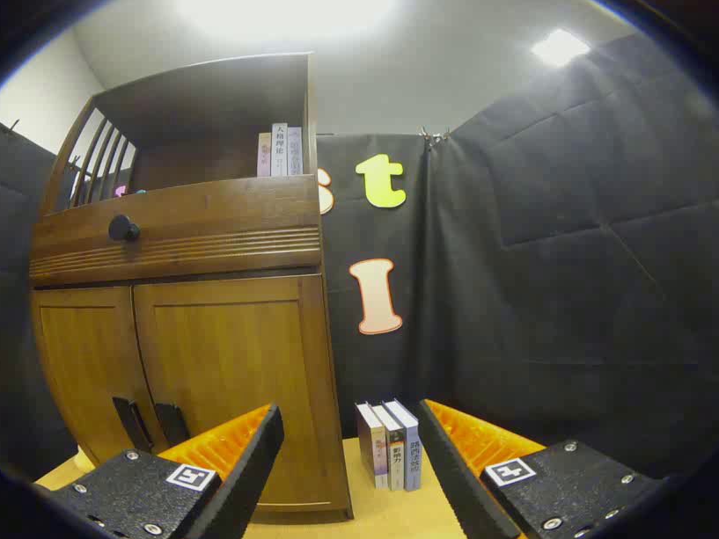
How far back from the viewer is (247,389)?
32.5 cm

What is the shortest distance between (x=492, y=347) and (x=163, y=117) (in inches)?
44.96

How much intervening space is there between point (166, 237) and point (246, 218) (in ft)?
0.402

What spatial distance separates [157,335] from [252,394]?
16.2 centimetres

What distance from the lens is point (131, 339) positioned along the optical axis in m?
0.292

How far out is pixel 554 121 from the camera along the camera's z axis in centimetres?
44.3

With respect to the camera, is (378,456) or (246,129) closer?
(378,456)

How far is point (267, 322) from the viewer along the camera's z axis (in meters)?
0.338

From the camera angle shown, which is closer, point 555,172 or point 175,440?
point 175,440

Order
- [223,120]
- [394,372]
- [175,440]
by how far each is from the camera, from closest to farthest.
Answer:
[175,440], [223,120], [394,372]

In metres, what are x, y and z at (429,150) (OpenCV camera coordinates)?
(0.294, -0.564, 1.057)

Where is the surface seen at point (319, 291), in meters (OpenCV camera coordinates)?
(-0.050, 0.032, 0.353)

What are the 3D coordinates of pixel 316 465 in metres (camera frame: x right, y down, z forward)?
(-0.063, 0.344, 0.331)

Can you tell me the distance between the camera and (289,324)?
1.126 feet

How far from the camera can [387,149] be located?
1175 mm

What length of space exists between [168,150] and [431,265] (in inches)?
40.18

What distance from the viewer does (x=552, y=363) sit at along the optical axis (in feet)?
1.462

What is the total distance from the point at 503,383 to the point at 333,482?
1.498 feet

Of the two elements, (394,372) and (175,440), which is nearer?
(175,440)

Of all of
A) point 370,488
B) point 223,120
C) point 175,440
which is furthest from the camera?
point 223,120

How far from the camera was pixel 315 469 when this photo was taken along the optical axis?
33.0cm

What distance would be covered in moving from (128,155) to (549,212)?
1.225 meters

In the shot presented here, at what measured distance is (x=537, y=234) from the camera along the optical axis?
52.4 centimetres
